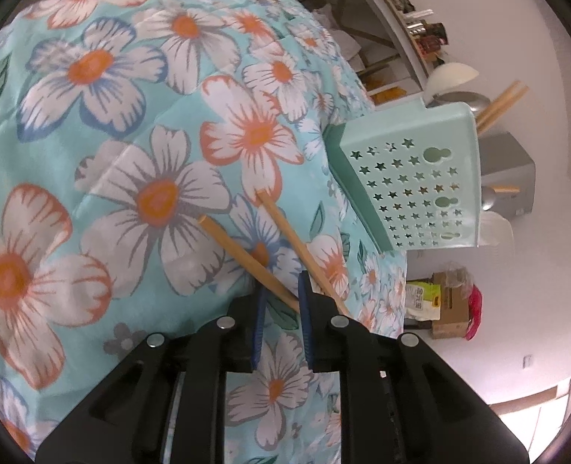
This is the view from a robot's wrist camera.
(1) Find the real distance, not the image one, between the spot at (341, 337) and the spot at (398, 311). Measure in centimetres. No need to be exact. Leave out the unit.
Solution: 29
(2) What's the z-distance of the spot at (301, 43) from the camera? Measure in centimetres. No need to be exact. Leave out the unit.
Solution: 18
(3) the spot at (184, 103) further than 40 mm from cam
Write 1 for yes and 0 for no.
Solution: 1
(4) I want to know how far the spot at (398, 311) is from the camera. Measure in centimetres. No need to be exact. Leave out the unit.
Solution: 31
